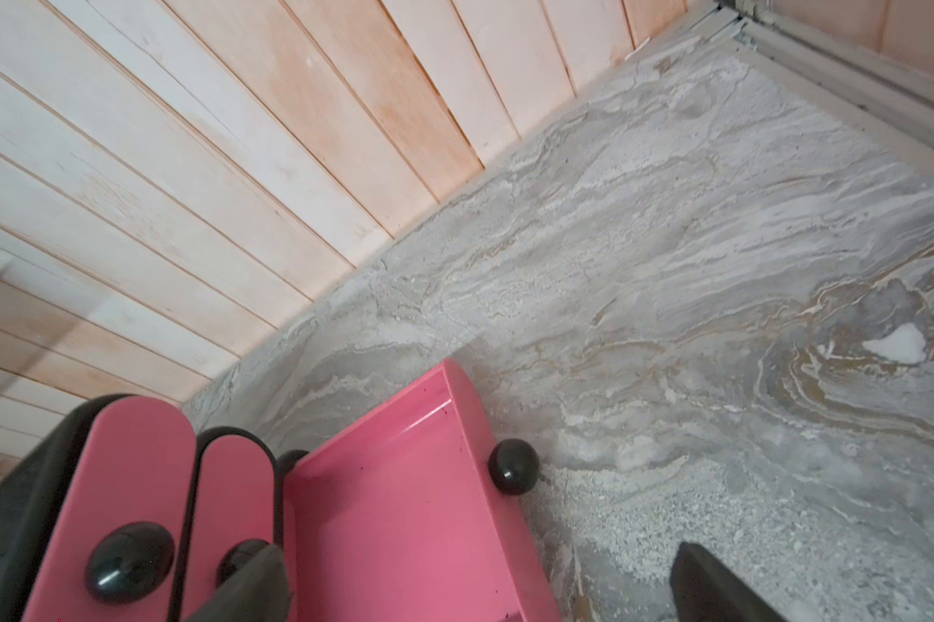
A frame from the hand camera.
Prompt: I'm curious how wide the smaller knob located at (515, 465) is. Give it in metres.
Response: 0.031 metres

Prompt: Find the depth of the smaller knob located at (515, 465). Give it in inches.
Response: 9.5 inches

